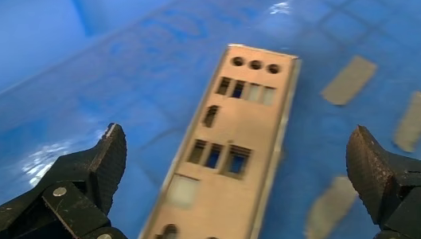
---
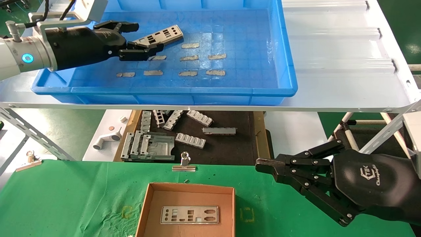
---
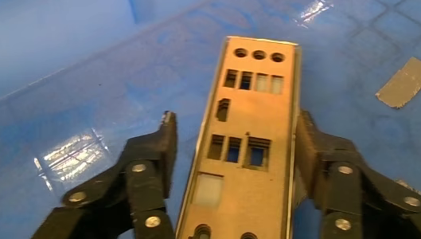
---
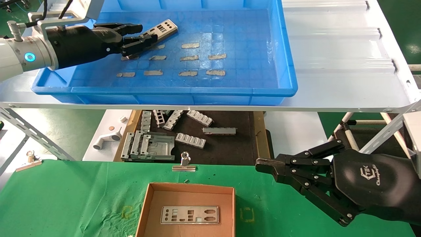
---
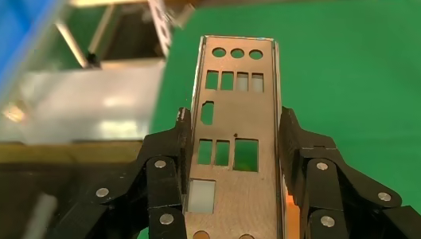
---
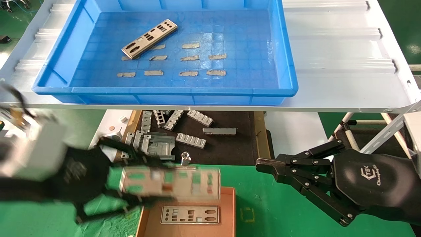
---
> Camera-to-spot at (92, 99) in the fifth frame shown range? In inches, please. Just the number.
32.6
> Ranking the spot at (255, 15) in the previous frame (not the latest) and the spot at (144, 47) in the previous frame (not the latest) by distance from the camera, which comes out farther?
spot at (144, 47) in the previous frame (not the latest)
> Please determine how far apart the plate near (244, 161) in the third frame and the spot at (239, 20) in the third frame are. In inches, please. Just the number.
5.6
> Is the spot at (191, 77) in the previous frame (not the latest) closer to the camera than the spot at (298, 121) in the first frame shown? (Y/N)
N
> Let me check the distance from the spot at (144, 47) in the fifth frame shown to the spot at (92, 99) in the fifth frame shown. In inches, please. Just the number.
26.5
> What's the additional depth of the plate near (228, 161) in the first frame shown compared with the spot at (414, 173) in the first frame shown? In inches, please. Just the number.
2.9
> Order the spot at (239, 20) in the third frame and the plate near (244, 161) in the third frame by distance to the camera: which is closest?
plate near (244, 161) in the third frame
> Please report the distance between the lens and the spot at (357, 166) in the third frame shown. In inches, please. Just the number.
4.8
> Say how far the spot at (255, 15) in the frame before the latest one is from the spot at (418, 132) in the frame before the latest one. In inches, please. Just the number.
15.4
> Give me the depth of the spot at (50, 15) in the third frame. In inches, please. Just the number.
8.7
